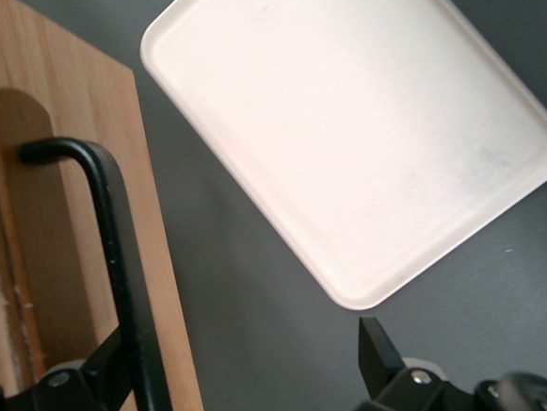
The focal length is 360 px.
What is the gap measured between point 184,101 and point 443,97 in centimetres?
27.4

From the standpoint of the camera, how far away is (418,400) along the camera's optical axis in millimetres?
86

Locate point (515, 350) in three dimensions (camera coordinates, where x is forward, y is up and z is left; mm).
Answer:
(366, -146, -244)

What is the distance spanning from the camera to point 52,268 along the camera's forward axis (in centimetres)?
14.5

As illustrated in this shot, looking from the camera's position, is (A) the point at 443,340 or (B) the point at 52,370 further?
(A) the point at 443,340

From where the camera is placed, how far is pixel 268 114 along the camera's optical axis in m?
0.39

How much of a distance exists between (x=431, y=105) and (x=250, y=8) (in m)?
0.21

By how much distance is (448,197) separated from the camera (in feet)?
1.20

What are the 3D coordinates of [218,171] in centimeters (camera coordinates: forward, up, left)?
(40.4, 3.8, 6.1)

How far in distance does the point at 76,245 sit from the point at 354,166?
0.28m

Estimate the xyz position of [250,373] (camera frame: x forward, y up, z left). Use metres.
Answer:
(0.414, -0.191, 0.026)

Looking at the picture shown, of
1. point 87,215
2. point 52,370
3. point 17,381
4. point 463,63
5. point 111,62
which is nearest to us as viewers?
point 52,370

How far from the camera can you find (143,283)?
13.1 centimetres

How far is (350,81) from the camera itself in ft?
1.22

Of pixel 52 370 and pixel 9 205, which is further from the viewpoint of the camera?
pixel 9 205

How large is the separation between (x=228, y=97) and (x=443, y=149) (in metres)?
0.23

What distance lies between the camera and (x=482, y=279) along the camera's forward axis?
36.7cm

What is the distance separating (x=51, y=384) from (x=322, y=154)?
325 mm

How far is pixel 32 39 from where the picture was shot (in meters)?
0.17

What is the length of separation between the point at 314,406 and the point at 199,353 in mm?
143

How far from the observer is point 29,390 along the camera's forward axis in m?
0.10

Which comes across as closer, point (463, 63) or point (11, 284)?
point (11, 284)

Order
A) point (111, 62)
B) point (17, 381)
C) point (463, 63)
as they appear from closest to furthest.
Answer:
point (17, 381), point (111, 62), point (463, 63)
